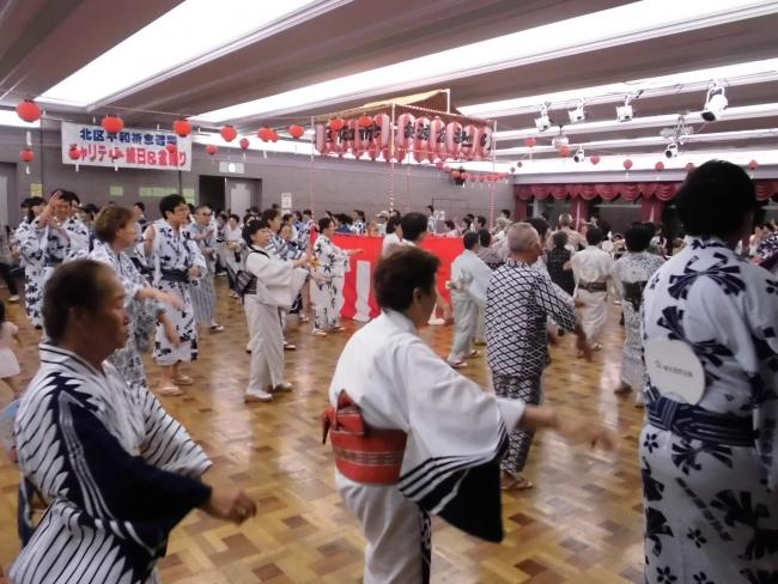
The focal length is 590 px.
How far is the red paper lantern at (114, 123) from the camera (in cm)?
835.2
